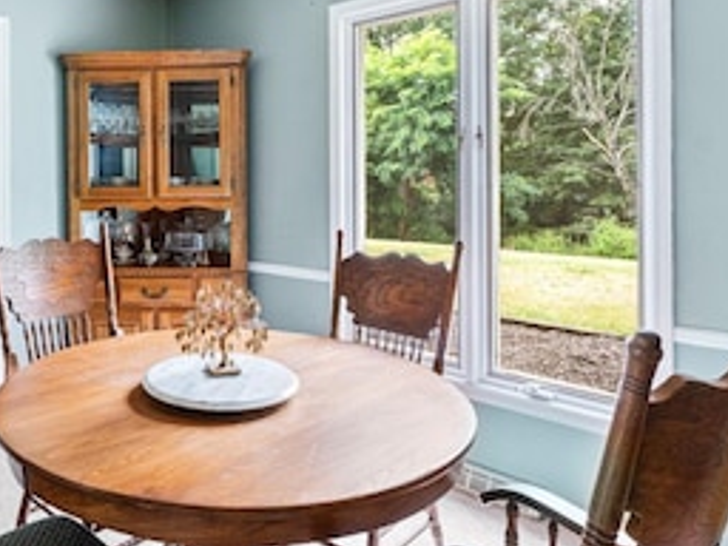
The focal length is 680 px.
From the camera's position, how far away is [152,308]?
3421mm

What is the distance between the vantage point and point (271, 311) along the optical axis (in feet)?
12.1

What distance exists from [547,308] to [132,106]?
7.24ft

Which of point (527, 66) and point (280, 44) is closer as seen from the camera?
point (527, 66)

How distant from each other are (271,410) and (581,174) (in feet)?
5.58

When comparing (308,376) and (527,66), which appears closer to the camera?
(308,376)

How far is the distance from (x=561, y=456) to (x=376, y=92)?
1.68 meters

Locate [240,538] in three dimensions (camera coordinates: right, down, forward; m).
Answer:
(-0.22, 0.43, 1.20)

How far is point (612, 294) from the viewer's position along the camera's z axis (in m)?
2.83

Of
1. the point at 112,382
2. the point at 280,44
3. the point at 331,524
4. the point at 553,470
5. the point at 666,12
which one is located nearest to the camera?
the point at 331,524

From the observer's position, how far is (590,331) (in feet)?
9.57

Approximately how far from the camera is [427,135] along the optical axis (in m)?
3.14

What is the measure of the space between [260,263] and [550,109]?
1.65 m

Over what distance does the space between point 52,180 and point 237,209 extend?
103 centimetres

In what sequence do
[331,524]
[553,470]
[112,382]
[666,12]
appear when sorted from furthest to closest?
[553,470]
[666,12]
[112,382]
[331,524]

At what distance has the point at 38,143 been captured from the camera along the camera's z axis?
3.33 m

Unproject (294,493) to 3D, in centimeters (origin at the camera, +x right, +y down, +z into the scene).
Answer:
(-14, 36, 124)

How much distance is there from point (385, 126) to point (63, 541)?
2.31 m

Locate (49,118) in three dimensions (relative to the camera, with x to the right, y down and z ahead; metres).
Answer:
(-1.71, -0.83, 3.36)

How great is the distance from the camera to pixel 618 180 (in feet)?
8.97

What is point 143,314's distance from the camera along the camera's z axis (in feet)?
11.3

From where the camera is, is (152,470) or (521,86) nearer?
(152,470)

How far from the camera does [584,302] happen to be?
2903 millimetres
